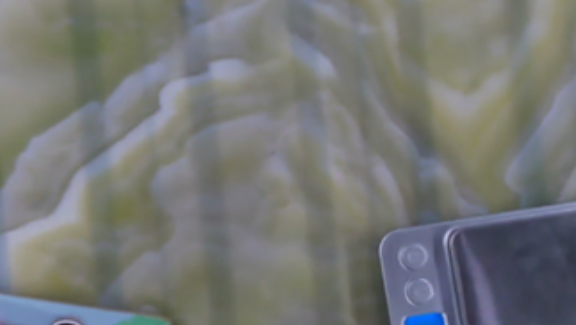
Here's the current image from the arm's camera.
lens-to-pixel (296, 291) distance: 29.5 cm
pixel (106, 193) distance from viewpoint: 29.3 cm
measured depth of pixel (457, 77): 29.7 cm
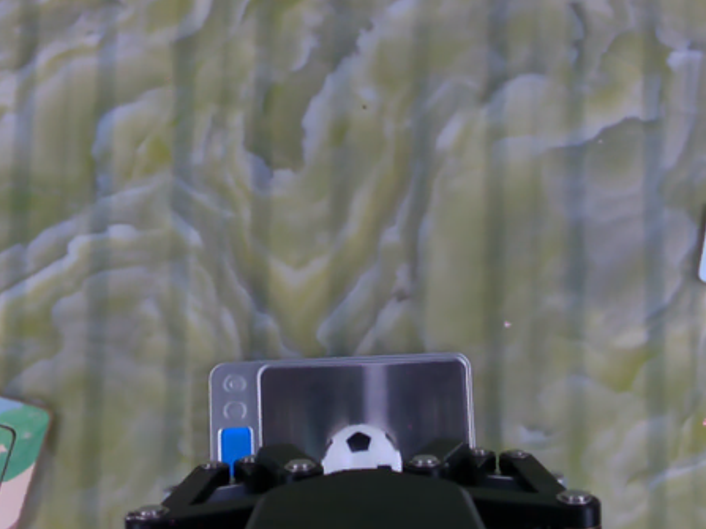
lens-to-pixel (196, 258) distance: 36.1 cm
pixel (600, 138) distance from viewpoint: 36.3 cm
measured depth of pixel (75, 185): 36.3 cm
